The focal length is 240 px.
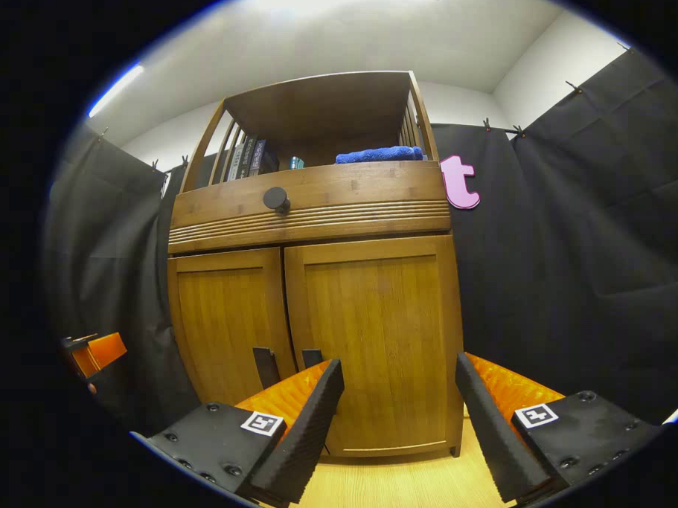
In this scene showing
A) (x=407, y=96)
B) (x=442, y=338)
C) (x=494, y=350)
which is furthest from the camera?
(x=494, y=350)

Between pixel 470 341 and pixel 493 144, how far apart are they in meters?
1.17

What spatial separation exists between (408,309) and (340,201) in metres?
0.23

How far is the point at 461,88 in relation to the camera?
1.27 meters

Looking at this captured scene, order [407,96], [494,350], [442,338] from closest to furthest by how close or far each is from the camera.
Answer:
[442,338] → [407,96] → [494,350]

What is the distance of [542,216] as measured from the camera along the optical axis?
81.8cm

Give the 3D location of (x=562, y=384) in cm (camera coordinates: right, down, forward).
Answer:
(100.9, 73.8, 56.2)

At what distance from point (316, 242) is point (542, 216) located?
1.12 m

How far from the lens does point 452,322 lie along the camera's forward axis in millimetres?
325

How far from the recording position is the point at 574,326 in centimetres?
59.6

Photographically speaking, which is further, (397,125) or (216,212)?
(397,125)

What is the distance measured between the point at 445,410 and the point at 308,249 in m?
0.41

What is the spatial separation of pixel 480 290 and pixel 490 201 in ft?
1.62

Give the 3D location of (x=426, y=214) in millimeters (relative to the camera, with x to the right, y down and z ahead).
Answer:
(139, -73, 356)

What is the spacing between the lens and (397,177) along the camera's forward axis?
1.250 feet

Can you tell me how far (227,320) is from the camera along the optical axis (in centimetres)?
38.6

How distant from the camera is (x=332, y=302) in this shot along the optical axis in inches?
14.19

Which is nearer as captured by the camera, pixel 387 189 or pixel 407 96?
pixel 387 189

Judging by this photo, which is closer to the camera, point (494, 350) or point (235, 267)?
point (235, 267)

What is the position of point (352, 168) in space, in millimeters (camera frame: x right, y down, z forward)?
(18, -172, 396)

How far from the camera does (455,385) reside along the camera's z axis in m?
0.31

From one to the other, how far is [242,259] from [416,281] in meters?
0.29

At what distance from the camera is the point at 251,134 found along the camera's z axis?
873mm
